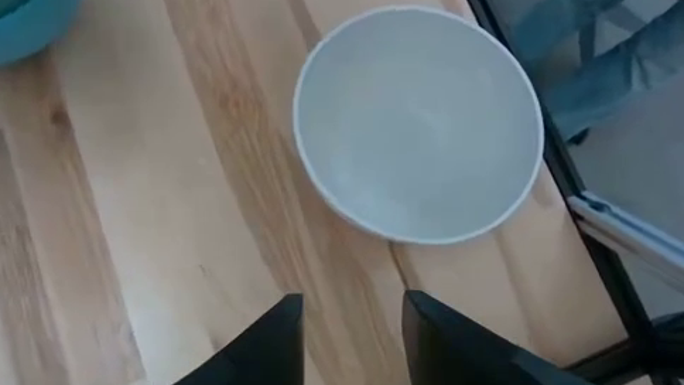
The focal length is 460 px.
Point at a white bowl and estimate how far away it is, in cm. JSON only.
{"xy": [420, 126], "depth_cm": 34.4}
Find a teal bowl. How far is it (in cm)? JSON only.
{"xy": [12, 37], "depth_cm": 26.1}
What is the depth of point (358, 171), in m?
0.33
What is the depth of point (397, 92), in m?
0.33
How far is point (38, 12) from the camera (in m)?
0.26
